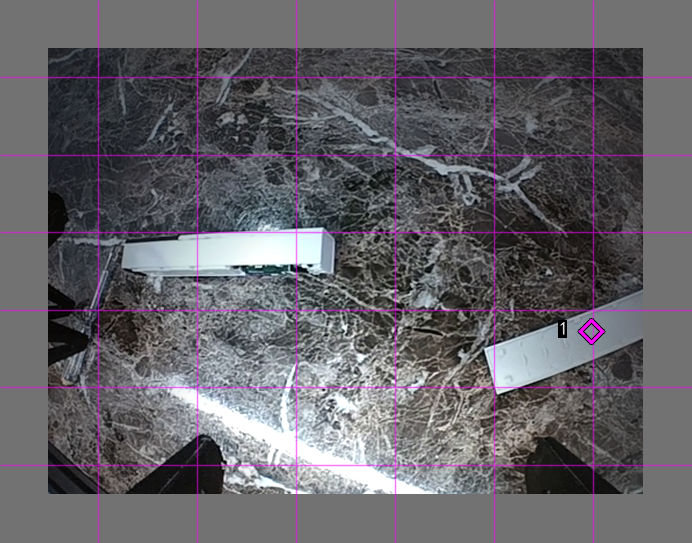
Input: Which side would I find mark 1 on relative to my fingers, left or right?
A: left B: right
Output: B
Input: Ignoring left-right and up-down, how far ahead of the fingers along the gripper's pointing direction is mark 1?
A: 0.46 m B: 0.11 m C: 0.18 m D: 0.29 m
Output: B
